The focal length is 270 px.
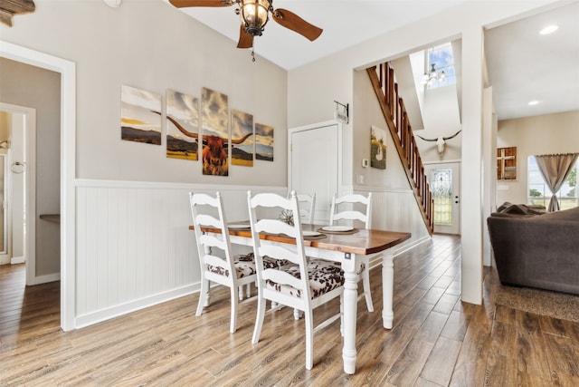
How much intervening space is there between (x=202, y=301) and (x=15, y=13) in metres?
2.48

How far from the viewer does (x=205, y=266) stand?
240cm

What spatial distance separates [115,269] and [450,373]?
2559 millimetres

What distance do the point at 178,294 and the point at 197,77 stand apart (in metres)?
2.28

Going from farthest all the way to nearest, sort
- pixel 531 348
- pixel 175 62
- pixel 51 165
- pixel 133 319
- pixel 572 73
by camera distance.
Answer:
pixel 572 73 > pixel 51 165 > pixel 175 62 > pixel 133 319 > pixel 531 348

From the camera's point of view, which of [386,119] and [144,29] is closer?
[144,29]

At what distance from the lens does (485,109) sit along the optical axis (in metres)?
3.88

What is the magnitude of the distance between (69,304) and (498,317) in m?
3.44

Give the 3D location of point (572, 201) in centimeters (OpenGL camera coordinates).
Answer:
(687, -20, -667)

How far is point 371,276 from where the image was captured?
3.48 m

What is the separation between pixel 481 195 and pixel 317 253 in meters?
1.93

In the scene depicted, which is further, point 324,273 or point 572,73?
point 572,73

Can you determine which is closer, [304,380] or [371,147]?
[304,380]

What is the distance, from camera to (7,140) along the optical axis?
3.90 meters

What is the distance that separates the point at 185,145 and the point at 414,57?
6.14m

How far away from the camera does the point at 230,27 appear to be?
3105mm

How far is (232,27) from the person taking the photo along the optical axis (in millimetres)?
3107

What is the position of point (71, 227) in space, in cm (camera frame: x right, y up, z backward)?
(-168, -26, -211)

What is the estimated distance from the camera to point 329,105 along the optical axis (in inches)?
146

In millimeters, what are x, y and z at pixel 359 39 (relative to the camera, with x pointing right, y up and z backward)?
(866, 1900, -3391)

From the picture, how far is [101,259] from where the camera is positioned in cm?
227

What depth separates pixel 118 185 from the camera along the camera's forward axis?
7.73ft

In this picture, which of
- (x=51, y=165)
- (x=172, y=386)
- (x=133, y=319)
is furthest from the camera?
(x=51, y=165)
